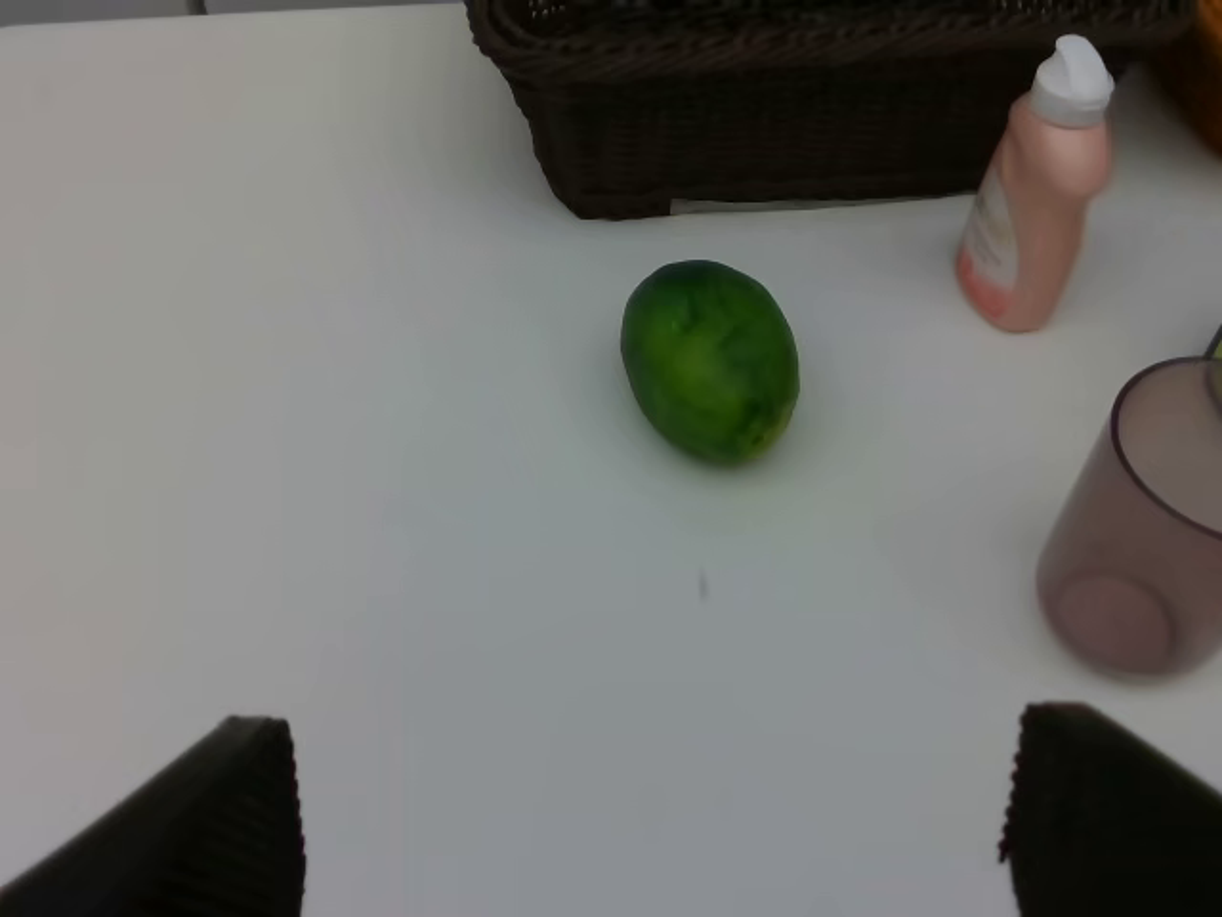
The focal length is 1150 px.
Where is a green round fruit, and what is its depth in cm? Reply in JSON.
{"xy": [707, 362], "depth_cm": 42.1}
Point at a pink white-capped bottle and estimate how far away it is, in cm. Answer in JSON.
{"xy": [1032, 201], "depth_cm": 44.2}
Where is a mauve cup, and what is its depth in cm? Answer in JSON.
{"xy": [1146, 526], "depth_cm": 33.4}
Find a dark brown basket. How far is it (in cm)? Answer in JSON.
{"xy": [821, 115], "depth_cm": 48.7}
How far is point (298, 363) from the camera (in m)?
0.484
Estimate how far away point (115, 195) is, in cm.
54.5
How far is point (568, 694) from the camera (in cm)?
39.5
